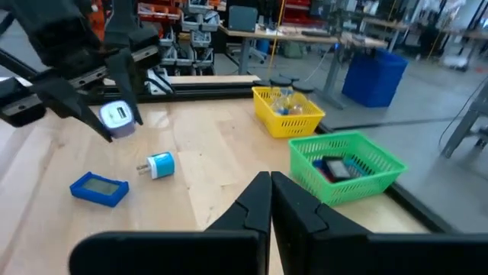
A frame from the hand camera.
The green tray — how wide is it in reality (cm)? 16.4 cm
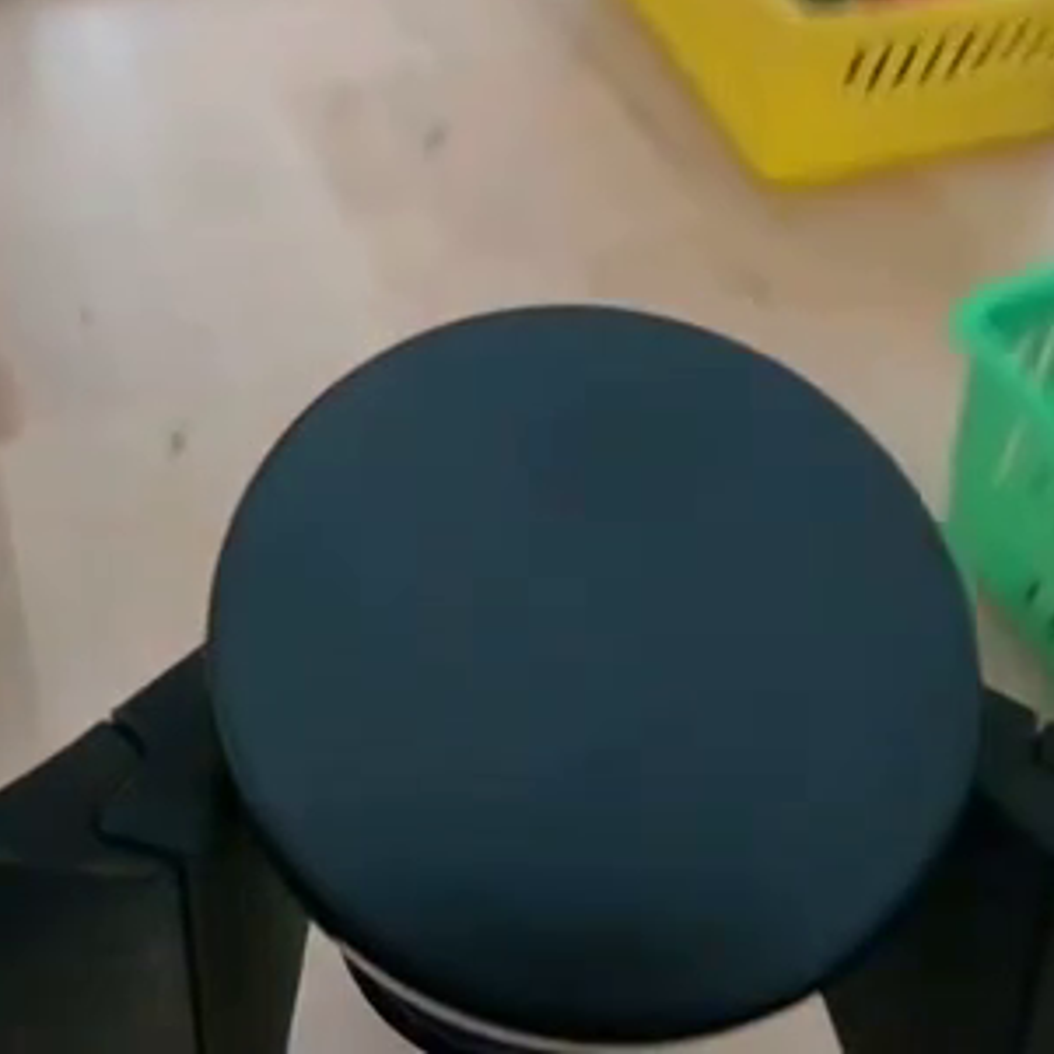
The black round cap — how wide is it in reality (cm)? 4.4 cm
